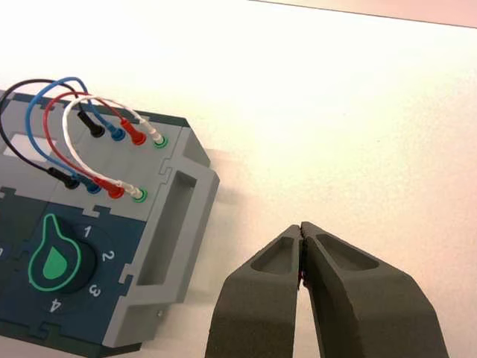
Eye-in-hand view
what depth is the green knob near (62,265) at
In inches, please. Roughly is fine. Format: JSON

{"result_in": 10}

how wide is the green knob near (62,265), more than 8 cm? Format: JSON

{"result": false}

